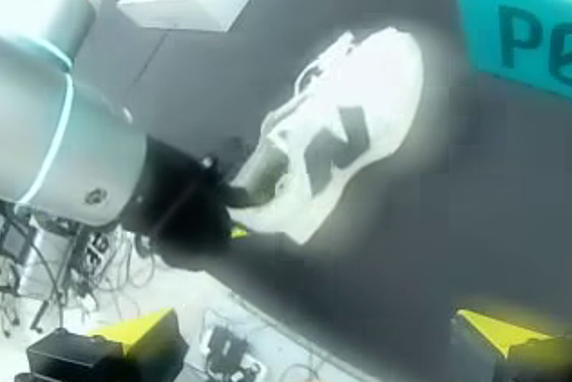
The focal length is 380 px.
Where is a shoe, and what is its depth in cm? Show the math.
Location: (346, 118)
Opposite edges: (292, 97), (363, 167)
Apparent size = √((363 - 292)² + (167 - 97)²) = 100 px
Actual size ≈ 10.7 cm
Depth = focal length · actual size / apparent size = 380 · 10.7 / 100 = 40.7 cm
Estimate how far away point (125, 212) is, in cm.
27.1
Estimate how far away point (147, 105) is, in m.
0.728
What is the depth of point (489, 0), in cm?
32.8
